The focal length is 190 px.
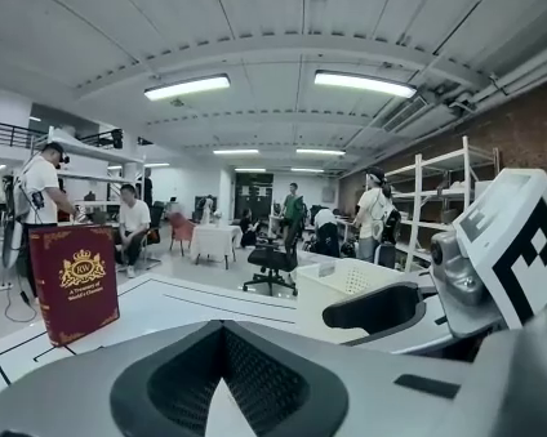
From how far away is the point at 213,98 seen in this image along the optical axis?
3.00m

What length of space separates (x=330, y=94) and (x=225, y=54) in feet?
6.11

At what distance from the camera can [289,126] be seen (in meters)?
4.12

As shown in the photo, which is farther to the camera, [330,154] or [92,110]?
[330,154]

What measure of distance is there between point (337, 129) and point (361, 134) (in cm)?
59.5

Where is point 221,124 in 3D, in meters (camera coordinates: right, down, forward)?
(-1.002, -1.981, 3.742)

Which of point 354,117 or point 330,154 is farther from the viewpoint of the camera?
point 330,154

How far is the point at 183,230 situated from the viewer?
129.25 inches

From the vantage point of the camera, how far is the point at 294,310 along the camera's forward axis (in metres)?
0.52

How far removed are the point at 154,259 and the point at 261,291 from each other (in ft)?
6.42

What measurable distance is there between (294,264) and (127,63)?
11.123 feet

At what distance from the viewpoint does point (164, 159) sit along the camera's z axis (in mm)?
4960

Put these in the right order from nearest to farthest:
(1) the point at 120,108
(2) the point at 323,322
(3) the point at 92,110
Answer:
(2) the point at 323,322, (3) the point at 92,110, (1) the point at 120,108

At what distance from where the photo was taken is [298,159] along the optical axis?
503.6 cm

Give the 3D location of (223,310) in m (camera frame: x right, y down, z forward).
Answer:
(-0.121, 0.242, 0.468)

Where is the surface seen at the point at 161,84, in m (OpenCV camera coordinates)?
(-1.465, -1.978, 2.171)

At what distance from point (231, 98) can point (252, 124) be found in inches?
37.81

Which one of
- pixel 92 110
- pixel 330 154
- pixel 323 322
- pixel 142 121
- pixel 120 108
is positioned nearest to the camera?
pixel 323 322

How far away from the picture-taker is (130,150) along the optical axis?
10.921 ft

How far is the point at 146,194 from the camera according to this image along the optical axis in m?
3.47

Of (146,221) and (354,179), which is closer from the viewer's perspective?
(146,221)

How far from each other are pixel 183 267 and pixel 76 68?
135.29 inches

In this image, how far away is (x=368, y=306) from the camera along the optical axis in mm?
185
